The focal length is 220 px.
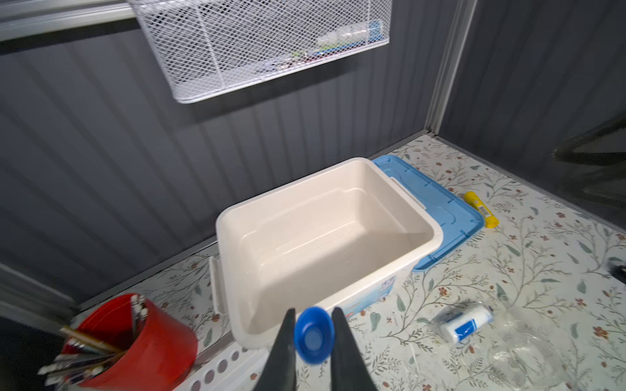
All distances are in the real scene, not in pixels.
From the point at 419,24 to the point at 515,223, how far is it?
0.535 metres

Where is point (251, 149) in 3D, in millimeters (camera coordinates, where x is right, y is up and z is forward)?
(-152, 106, 540)

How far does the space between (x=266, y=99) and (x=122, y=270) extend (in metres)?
0.523

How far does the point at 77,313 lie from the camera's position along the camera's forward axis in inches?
20.03

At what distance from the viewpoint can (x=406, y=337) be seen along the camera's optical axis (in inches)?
15.49

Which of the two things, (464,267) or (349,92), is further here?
(349,92)

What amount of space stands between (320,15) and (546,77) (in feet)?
1.961

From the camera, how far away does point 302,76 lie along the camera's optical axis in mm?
504

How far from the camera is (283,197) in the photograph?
0.444 metres

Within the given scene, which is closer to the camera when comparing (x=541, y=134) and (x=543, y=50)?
(x=543, y=50)

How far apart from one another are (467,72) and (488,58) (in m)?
0.066

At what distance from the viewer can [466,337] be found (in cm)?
38.4

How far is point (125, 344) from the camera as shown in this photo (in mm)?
364

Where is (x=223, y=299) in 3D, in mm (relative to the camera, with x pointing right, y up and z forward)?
(-133, -144, 324)

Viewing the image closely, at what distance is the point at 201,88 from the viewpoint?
309 millimetres

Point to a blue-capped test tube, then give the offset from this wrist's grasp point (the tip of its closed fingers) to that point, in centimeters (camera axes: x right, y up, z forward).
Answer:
(313, 336), offset (0.1, 0.5, -1.8)

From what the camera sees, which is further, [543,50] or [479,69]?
[479,69]

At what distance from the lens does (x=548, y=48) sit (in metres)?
0.517
